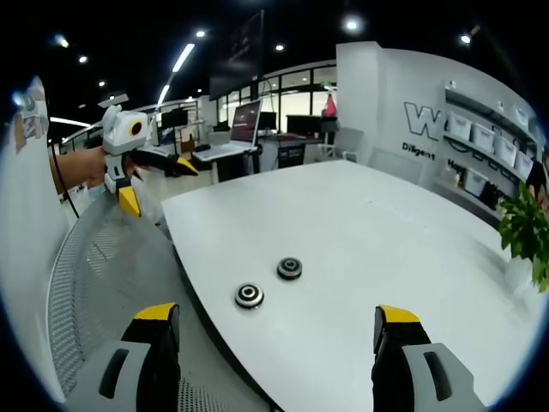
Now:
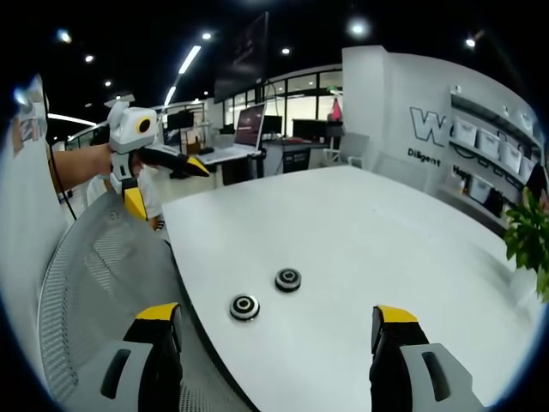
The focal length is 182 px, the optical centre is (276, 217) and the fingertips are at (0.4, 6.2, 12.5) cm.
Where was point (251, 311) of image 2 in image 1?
[255, 299]
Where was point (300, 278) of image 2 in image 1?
[301, 267]
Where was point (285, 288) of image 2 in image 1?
[287, 276]
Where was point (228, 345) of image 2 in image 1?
[235, 333]
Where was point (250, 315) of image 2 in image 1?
[254, 303]
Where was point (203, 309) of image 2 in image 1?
[209, 298]
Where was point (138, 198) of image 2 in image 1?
[132, 196]
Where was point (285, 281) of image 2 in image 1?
[287, 270]
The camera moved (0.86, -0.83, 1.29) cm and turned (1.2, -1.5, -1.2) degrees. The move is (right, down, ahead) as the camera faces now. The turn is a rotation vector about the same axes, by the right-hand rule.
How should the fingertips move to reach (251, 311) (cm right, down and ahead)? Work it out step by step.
Match in image 1: (255, 299)
Lens distortion: small
Without the rotation = (255, 299) rotated by (-1.2, 1.5, 1.2) degrees = (258, 303)
Shift in y = 303 - 311 = -8 px, too small to triangulate
Depth by eye ≈ 22.5 cm
Right of the camera ≈ -3.5 cm
Down from the camera ≈ 13.0 cm
Offset = (right, down, depth) - fingertips = (-3.5, 13.0, 22.5) - (0.4, 6.2, 12.5) = (-3.9, 6.8, 10.0) cm
If I closed now, would that point be between the fingertips? no
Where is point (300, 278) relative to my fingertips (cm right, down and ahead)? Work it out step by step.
Match in image 1: (301, 267)
Lens distortion: small
Without the rotation = (301, 267) rotated by (-1.2, 1.5, 1.2) degrees = (305, 272)
Shift in y = 272 - 278 = -6 px, too small to triangulate
Depth by eye ≈ 28.5 cm
Right of the camera ≈ 3.9 cm
Down from the camera ≈ 10.0 cm
Offset = (right, down, depth) - fingertips = (3.9, 10.0, 28.5) - (0.4, 6.2, 12.5) = (3.5, 3.8, 16.0) cm
If I closed now, would that point be between the fingertips? no
